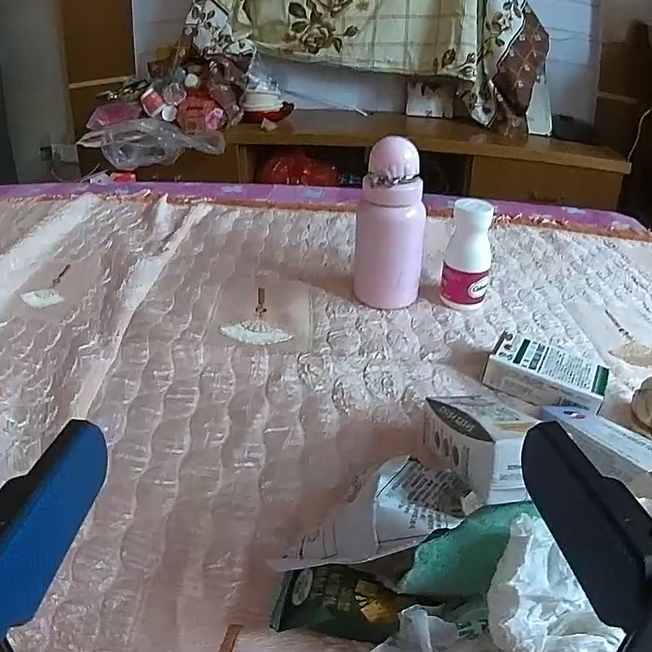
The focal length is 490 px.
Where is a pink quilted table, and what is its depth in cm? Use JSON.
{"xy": [167, 376], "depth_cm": 40.4}
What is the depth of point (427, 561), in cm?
20.3
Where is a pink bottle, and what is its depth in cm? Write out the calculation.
Pixel: (390, 235)
Edge pixels: (385, 309), (397, 136)
Size in the image = √((397 − 385)² + (309 − 136)²) = 173 px
Actual size ≈ 17.2 cm
Depth = focal length × actual size ÷ size in the image = 490 × 17.2 ÷ 173 = 48.7 cm
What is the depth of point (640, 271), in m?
0.565
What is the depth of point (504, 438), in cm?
22.1
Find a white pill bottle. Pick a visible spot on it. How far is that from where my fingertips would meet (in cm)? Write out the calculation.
Where the fingertips would meet: at (309, 412), depth ≈ 13.1 cm
White pill bottle: at (468, 256), depth ≈ 46.5 cm
Ahead = object depth − fingertip depth = 46.5 − 13.1 = 33.4 cm
Right of the fingertips ≈ 15.5 cm
Down from the fingertips ≈ -6.3 cm
Total distance = √(ahead² + right² + down²) = √(33.4² + 15.5² + (-6.3)²) = 37.4 cm
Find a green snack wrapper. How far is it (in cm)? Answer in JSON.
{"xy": [335, 598], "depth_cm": 21.1}
